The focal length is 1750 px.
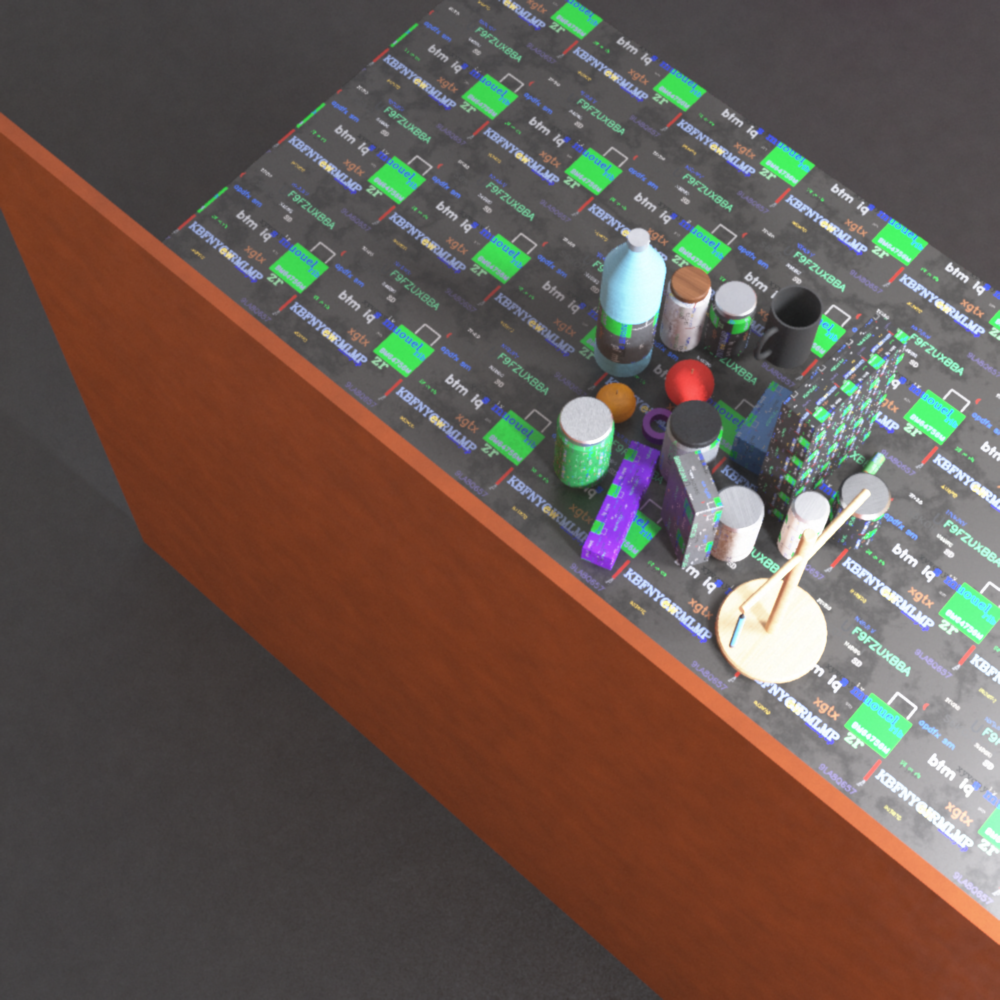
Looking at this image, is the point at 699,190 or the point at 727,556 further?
the point at 699,190

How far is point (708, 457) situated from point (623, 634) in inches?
26.39

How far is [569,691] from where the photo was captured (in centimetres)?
214.4

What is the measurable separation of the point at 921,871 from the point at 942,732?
2.239 feet

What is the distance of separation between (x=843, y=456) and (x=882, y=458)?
0.064 metres

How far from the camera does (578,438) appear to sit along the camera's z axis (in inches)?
96.32

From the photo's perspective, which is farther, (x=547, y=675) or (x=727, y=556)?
(x=727, y=556)

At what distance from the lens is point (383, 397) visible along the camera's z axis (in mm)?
2639

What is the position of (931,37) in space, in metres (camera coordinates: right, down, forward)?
(0.982, -1.053, 3.973)

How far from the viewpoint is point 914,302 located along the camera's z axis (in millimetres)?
2720

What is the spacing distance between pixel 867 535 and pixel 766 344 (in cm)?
34.6

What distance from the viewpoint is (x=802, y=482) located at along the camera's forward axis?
2.464 m

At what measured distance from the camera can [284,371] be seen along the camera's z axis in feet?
6.677

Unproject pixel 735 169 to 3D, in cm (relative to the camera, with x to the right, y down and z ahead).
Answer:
(38.1, -53.5, 282.6)

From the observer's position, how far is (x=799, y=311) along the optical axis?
8.699 ft

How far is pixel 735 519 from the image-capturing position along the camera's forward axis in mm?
2436
